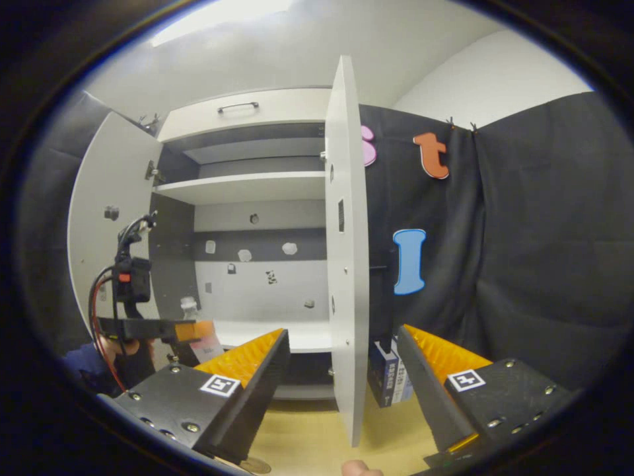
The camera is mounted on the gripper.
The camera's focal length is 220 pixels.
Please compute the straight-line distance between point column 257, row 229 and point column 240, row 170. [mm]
Best guess: 242 millimeters.

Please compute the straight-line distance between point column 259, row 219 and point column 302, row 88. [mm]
Best guess: 491 millimeters.

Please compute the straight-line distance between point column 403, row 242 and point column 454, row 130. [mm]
Best guess: 718 millimeters.

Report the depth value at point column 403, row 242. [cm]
Close to 77.2 centimeters.

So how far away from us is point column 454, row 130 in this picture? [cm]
The depth is 76.9 centimeters.

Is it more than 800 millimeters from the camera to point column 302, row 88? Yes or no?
No.

